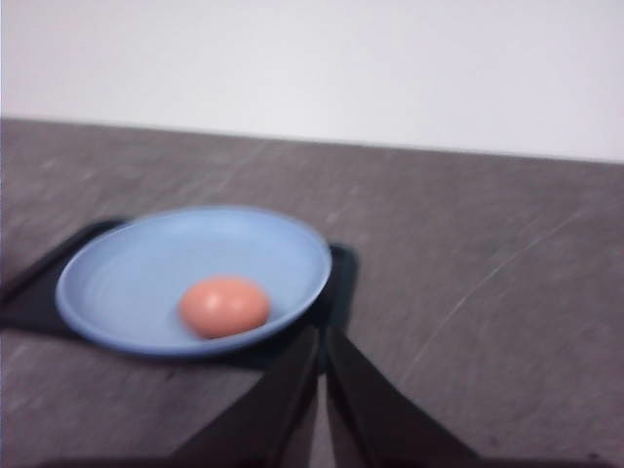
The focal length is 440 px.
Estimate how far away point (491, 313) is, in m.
0.352
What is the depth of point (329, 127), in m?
0.733
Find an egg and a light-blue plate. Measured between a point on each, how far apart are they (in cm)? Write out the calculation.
Egg: pixel (221, 306), depth ≈ 28.3 cm
Light-blue plate: pixel (120, 290), depth ≈ 34.6 cm
Difference across the image ≈ 9.3 cm
Depth difference = 34.6 - 28.3 = 6.3 cm
Straight-line distance = √(difference across the image² + depth difference²) = √(9.3² + 6.3²) = 11.2 cm
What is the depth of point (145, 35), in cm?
71.1
